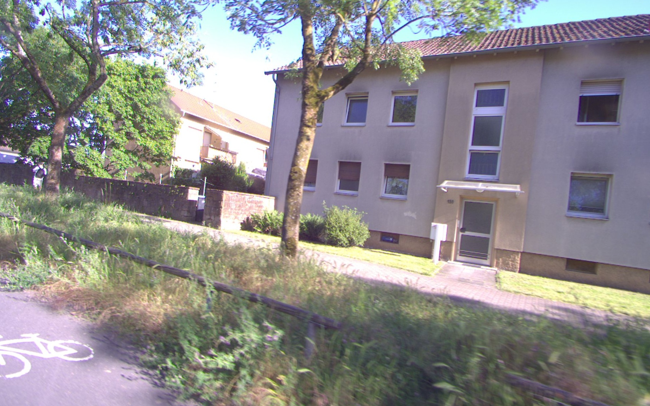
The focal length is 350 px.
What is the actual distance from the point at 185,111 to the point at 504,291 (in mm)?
27077

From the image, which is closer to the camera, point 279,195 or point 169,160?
point 279,195

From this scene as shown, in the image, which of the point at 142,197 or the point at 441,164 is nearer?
the point at 441,164

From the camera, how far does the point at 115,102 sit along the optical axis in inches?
839

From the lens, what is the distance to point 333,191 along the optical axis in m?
14.7

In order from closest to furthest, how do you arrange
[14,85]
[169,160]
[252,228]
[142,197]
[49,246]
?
[49,246], [252,228], [142,197], [14,85], [169,160]

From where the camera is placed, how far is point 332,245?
12348mm

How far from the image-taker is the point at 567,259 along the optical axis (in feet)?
36.0

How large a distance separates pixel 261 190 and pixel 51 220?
2272 cm

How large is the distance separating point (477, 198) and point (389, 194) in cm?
323

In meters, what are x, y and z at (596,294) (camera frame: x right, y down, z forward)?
(6.68, 2.17, 8.59)

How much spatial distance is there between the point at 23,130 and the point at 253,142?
19.3m

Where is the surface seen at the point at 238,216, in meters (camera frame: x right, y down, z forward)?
(-3.40, 0.53, 13.60)

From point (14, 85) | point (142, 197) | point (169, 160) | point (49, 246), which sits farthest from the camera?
point (169, 160)

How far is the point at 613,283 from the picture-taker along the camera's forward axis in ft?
34.1

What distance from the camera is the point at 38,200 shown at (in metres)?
8.96

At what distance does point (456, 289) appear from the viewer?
7.62 meters

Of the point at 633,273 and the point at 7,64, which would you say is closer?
the point at 633,273

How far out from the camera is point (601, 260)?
1052cm

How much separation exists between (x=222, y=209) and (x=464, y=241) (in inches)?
345

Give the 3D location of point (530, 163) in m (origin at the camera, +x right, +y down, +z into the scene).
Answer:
(6.58, -1.22, 11.26)

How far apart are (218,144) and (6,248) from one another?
91.6ft

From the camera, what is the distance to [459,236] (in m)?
12.4
